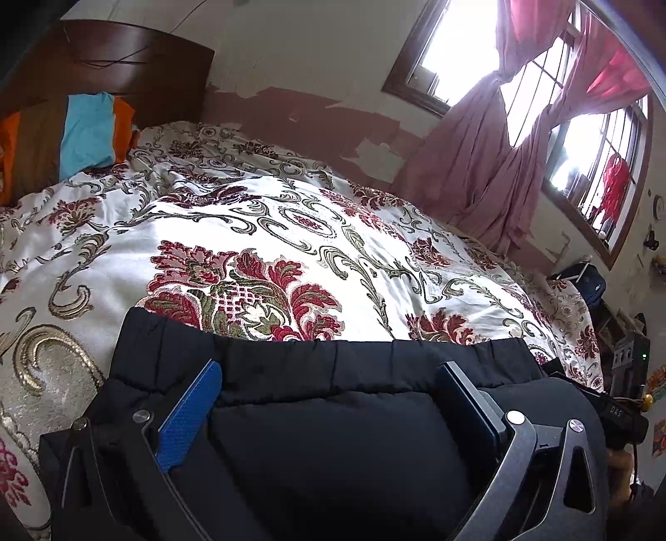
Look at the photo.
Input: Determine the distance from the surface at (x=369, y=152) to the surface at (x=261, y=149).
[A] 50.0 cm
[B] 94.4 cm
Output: [A]
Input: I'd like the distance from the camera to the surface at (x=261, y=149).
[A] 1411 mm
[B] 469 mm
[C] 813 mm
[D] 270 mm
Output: [C]
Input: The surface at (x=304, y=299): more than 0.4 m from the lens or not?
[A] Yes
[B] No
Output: [B]
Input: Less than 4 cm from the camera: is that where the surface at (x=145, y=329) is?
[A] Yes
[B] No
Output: [B]
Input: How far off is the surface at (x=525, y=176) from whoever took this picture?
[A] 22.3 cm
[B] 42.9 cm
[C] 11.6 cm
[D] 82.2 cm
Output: [D]
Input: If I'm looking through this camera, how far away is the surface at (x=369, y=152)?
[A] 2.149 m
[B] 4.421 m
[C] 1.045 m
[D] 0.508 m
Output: [C]
